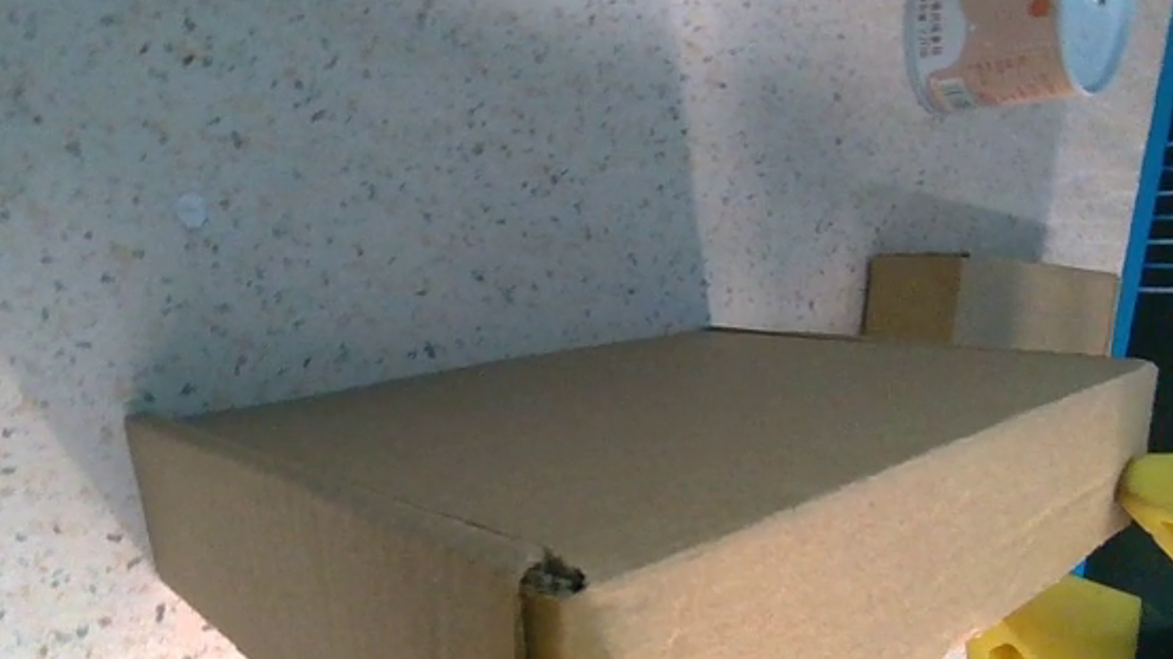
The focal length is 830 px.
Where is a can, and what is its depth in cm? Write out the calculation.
Location: (1016, 20)
Opposite edges: (906, 24), (1129, 24)
Apparent size = 1129 - 906 = 223 px
Physical size ≈ 9.4 cm
Distance from the camera = focal length × physical size / apparent size = 830 × 9.4 / 223 = 35.0 cm
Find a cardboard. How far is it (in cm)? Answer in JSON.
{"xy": [742, 530], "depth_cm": 9.8}
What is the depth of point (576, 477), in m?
0.121
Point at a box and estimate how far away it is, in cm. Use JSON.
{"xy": [940, 298], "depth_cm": 34.4}
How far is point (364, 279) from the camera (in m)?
0.217
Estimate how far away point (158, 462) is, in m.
0.172
